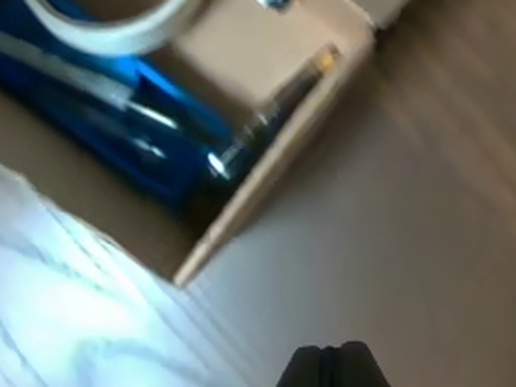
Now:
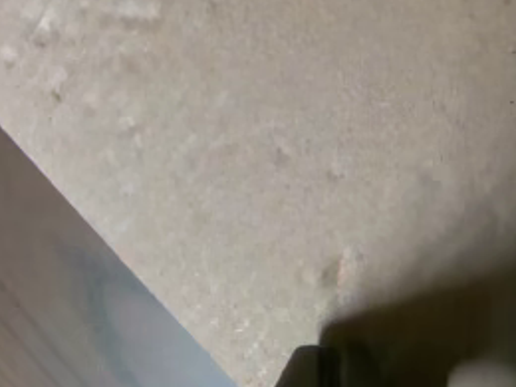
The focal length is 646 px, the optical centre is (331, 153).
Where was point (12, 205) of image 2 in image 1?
out of view
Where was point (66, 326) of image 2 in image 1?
out of view
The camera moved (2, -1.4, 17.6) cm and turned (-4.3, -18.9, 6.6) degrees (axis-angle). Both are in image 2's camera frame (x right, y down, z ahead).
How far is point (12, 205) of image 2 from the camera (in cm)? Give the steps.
Match in image 1: out of view, so can't triangulate
Depth ≈ 25.7 cm
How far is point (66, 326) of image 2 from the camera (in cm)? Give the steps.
Match in image 1: out of view, so can't triangulate
Depth ≈ 25.7 cm
